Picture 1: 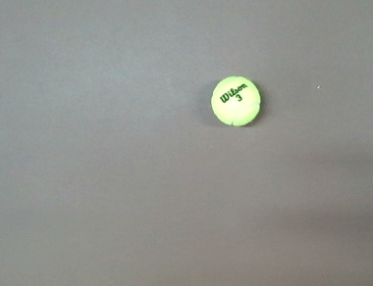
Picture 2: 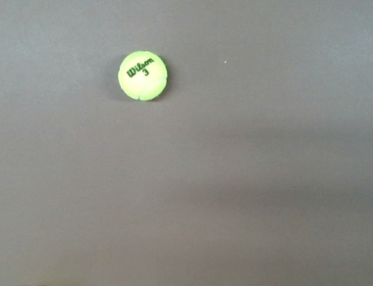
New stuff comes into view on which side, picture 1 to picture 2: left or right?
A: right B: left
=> A: right
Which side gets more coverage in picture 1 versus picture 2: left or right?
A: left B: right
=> A: left
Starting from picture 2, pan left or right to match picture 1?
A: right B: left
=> B: left
